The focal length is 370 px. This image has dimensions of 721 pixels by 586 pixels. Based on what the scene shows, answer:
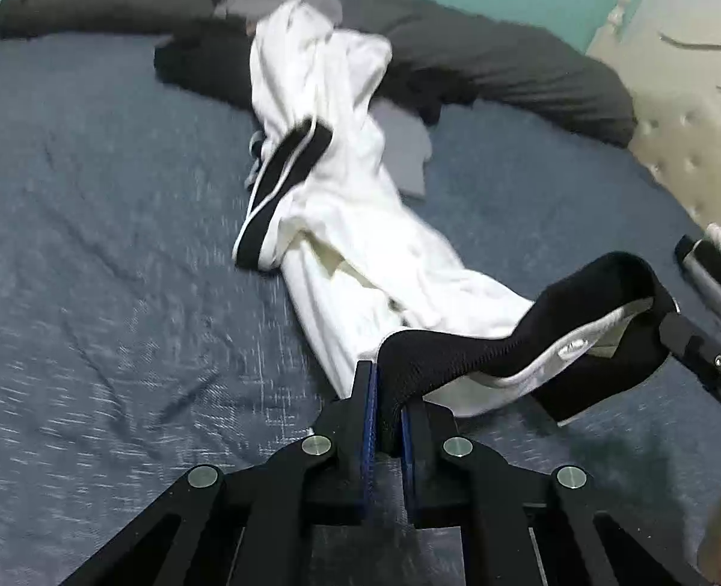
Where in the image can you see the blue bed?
(52, 285)

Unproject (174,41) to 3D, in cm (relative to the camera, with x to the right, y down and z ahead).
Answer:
(-28.1, -36.0, 40.1)

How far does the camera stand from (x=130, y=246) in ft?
0.740

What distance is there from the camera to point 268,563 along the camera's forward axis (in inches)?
1.79

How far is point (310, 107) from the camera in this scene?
12.99 inches

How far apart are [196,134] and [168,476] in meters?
0.319

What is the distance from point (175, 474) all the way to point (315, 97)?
349 millimetres

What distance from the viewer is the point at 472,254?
0.349 metres

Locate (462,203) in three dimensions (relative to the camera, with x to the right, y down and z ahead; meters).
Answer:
(0.117, -0.103, 0.410)

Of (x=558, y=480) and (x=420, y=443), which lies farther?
(x=420, y=443)

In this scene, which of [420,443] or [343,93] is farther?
[343,93]

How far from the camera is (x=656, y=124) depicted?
765mm

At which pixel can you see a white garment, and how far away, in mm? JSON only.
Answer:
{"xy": [376, 237], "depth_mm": 250}

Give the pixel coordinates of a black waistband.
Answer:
(503, 345)

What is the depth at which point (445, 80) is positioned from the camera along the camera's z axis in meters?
0.675

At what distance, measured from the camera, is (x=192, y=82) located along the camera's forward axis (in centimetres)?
39.0

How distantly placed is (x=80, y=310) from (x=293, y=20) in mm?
445

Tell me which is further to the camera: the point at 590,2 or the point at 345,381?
the point at 590,2

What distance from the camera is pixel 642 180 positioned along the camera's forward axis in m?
0.749

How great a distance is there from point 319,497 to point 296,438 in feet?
0.440
